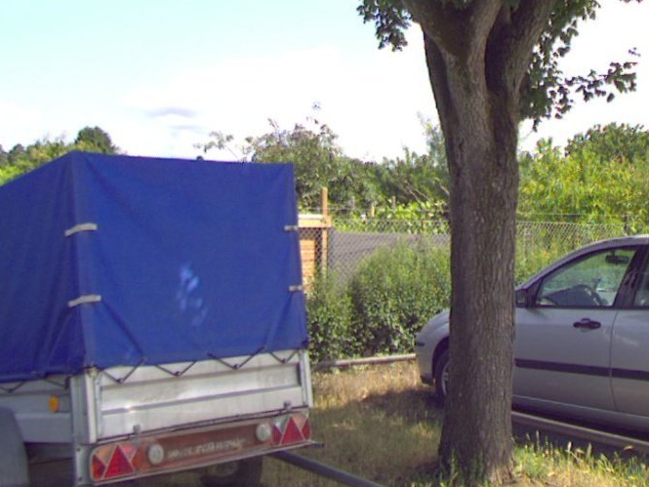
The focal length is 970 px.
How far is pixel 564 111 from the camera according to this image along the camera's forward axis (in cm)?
640

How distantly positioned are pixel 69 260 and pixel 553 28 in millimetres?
3804

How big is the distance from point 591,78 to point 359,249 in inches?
264

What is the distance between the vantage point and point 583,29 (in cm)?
660

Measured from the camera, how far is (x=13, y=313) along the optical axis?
175 inches

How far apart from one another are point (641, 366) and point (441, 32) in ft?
9.26

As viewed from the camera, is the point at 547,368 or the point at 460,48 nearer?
the point at 460,48

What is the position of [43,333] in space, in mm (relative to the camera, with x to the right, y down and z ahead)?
(-1187, 365, 4201)

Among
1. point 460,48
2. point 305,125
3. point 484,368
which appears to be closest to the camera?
point 460,48

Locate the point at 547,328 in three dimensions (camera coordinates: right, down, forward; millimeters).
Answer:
(1620, 587, 6904)

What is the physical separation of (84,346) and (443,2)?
7.68ft

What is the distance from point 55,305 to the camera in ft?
13.5

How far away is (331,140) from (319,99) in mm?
917

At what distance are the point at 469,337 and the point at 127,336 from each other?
207 centimetres

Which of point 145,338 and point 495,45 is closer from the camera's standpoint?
point 145,338

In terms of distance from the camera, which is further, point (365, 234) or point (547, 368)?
point (365, 234)

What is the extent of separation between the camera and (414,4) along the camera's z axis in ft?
15.5

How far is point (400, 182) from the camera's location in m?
48.5

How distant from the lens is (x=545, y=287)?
7.14m

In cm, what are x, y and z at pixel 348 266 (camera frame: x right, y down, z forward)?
(32, 28, 1202)

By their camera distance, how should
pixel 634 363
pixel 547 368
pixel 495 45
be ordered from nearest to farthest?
pixel 495 45 → pixel 634 363 → pixel 547 368

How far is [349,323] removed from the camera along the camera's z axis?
1092cm

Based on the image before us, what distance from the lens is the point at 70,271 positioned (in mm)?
4021
